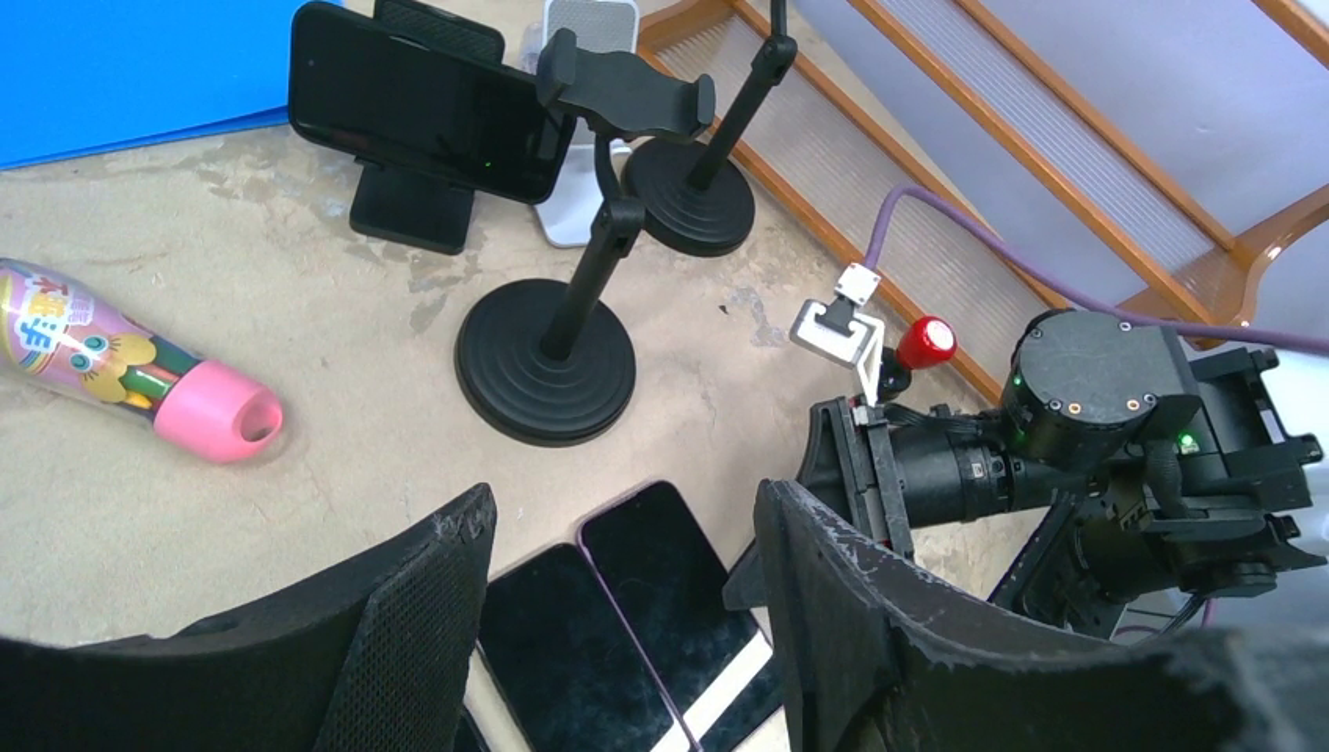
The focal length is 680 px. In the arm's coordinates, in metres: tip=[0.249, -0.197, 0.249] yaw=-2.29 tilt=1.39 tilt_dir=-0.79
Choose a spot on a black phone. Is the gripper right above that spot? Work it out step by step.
Black phone: pixel (436, 113)
Going straight down, the gripper lands at: (481, 659)
Error right in the picture ≈ -0.078 m
Error up in the picture ≈ 0.265 m
Picture right, in the arm's axes = (cos(yaw), sin(yaw)) = (cos(-2.29), sin(-2.29)) = (-0.659, -0.752)
Picture up, in the arm's axes = (-sin(yaw), cos(yaw)) = (0.752, -0.659)
Move = error right × picture right + error up × picture up = -0.078 × (-0.659, -0.752) + 0.265 × (0.752, -0.659) = (0.251, -0.116) m
Goal = tip + move = (0.249, -0.197) + (0.251, -0.116) = (0.500, -0.313) m
Distance to move = √(0.251² + (-0.116)²) = 0.277 m
Lined up (within 0.02 m)? 0.277 ≥ 0.02, so no
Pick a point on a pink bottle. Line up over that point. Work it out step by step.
Pink bottle: pixel (76, 345)
Going straight down, the gripper lands at: (481, 659)
Error right in the picture ≈ -0.196 m
Error up in the picture ≈ 0.107 m
Picture right, in the arm's axes = (cos(yaw), sin(yaw)) = (cos(-2.29), sin(-2.29)) = (-0.659, -0.752)
Picture up, in the arm's axes = (-sin(yaw), cos(yaw)) = (0.752, -0.659)
Move = error right × picture right + error up × picture up = -0.196 × (-0.659, -0.752) + 0.107 × (0.752, -0.659) = (0.210, 0.077) m
Goal = tip + move = (0.249, -0.197) + (0.210, 0.077) = (0.459, -0.120) m
Distance to move = √(0.210² + 0.077²) = 0.224 m
Lined up before moving (within 0.02 m)? 0.224 ≥ 0.02, so no
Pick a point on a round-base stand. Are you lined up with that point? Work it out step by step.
Round-base stand: pixel (550, 400)
Going straight down, the gripper lands at: (481, 659)
Error right in the picture ≈ 0.017 m
Error up in the picture ≈ 0.142 m
Picture right, in the arm's axes = (cos(yaw), sin(yaw)) = (cos(-2.29), sin(-2.29)) = (-0.659, -0.752)
Picture up, in the arm's axes = (-sin(yaw), cos(yaw)) = (0.752, -0.659)
Move = error right × picture right + error up × picture up = 0.017 × (-0.659, -0.752) + 0.142 × (0.752, -0.659) = (0.096, -0.106) m
Goal = tip + move = (0.249, -0.197) + (0.096, -0.106) = (0.345, -0.303) m
Distance to move = √(0.096² + (-0.106)²) = 0.143 m
Lined up (within 0.02 m)? 0.143 ≥ 0.02, so no
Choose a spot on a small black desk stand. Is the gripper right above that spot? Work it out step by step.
Small black desk stand: pixel (546, 359)
Going straight down, the gripper lands at: (481, 659)
Error right in the picture ≈ 0.011 m
Error up in the picture ≈ 0.168 m
Picture right, in the arm's axes = (cos(yaw), sin(yaw)) = (cos(-2.29), sin(-2.29)) = (-0.659, -0.752)
Picture up, in the arm's axes = (-sin(yaw), cos(yaw)) = (0.752, -0.659)
Move = error right × picture right + error up × picture up = 0.011 × (-0.659, -0.752) + 0.168 × (0.752, -0.659) = (0.119, -0.119) m
Goal = tip + move = (0.249, -0.197) + (0.119, -0.119) = (0.368, -0.316) m
Distance to move = √(0.119² + (-0.119)²) = 0.168 m
Lined up (within 0.02 m)? 0.168 ≥ 0.02, so no
